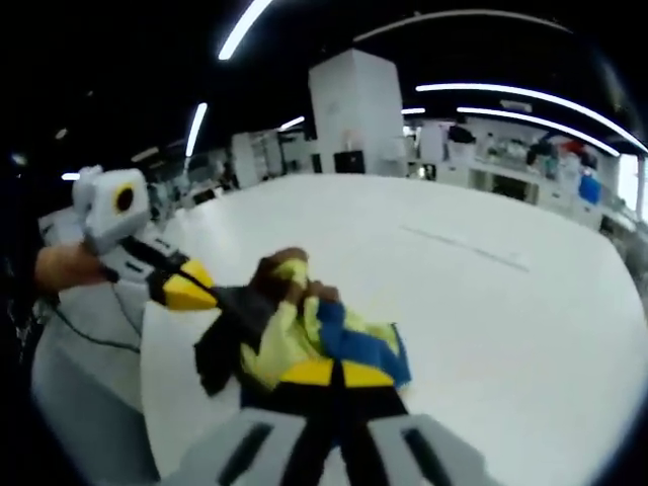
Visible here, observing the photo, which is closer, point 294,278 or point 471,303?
point 294,278

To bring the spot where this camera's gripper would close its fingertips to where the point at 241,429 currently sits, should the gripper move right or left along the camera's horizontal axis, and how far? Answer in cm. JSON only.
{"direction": "left", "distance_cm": 4.1}

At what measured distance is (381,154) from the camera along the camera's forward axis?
2620 millimetres

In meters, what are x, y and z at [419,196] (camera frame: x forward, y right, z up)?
(0.700, 0.317, 0.239)

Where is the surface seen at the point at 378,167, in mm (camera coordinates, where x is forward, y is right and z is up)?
(2667, 628, 1311)

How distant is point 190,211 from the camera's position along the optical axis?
126.8 cm

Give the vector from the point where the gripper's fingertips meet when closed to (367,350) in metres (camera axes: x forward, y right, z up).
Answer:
(0.027, 0.016, -0.014)

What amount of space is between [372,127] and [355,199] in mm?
2364

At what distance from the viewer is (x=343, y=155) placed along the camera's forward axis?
2525 mm

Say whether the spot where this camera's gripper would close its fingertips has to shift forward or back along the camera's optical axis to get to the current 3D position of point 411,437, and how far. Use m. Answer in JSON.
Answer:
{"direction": "back", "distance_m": 0.080}

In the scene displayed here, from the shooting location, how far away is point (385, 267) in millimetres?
337

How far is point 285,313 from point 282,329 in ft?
0.043

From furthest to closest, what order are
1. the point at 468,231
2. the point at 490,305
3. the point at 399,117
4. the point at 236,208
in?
the point at 399,117 > the point at 236,208 > the point at 468,231 > the point at 490,305

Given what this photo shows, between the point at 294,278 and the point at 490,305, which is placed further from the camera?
the point at 490,305

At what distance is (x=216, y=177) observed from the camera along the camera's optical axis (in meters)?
4.764

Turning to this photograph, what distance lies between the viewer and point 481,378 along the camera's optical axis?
147 mm

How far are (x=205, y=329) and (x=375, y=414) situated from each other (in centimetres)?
28.1

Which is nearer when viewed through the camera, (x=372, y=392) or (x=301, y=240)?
(x=372, y=392)

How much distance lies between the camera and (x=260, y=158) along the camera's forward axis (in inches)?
210.29

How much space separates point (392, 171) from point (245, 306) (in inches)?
121.74

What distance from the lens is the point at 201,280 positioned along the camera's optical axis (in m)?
0.161

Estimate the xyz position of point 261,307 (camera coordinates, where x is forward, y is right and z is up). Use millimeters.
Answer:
(181, -64, -40)

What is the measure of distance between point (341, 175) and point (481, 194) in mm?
909

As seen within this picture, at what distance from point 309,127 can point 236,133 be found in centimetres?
312.5

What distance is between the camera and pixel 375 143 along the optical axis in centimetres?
251.6

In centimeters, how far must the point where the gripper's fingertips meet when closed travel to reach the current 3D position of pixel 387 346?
5.7

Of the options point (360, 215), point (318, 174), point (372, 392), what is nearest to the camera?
point (372, 392)
